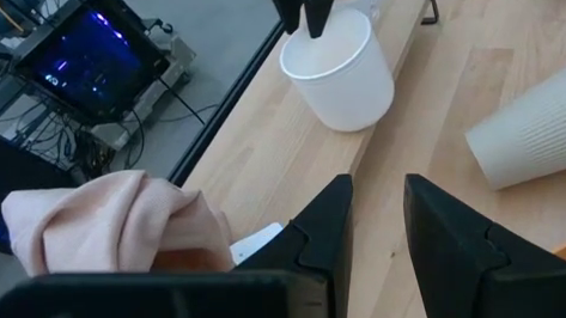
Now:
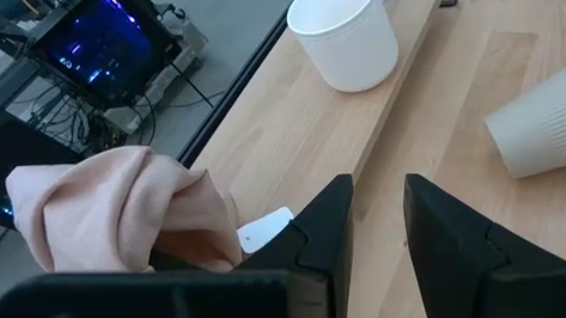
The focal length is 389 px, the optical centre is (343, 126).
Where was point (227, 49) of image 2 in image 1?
[216, 63]
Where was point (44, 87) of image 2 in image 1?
[30, 105]
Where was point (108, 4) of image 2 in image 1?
[94, 20]
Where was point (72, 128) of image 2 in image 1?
[58, 145]
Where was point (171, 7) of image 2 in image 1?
[159, 22]
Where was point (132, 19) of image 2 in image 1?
[119, 35]
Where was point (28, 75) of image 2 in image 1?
[12, 93]
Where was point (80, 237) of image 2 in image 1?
[81, 260]
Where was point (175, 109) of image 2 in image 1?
[164, 123]
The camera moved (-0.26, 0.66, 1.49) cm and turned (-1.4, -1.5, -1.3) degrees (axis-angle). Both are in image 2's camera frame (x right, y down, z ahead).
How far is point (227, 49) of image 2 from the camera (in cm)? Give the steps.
Match in image 1: (216, 63)
Lens distortion: small
Without the rotation = (216, 63) rotated by (1.4, 1.5, 1.3) degrees = (228, 51)
Shift in y = 51 - 49 = 2 px, too small to triangulate
Depth ≈ 237.6 cm
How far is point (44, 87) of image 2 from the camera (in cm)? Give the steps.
Match in image 1: (30, 105)
Lens distortion: small
Without the rotation = (30, 105) rotated by (1.4, 1.5, 1.3) degrees = (47, 89)
Shift in x = 47 - 44 = 3 px, too small to triangulate
Depth ≈ 227.3 cm
